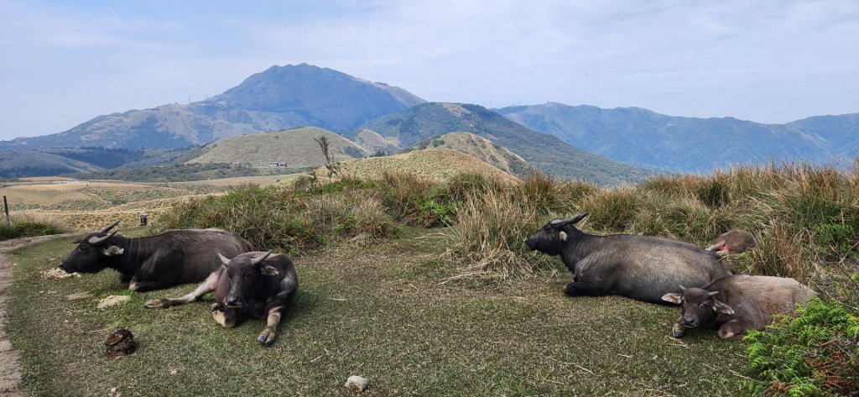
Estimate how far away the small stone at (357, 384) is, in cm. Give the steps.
Endpoints: (344, 383), (370, 383)
Actual span ≈ 21.8 cm
Apparent span = 370 - 344 = 26 px
Focal length ≈ 460 px
Distance from the camera = focal length · actual span / apparent span = 460 · 21.8 / 26 = 385.7 cm
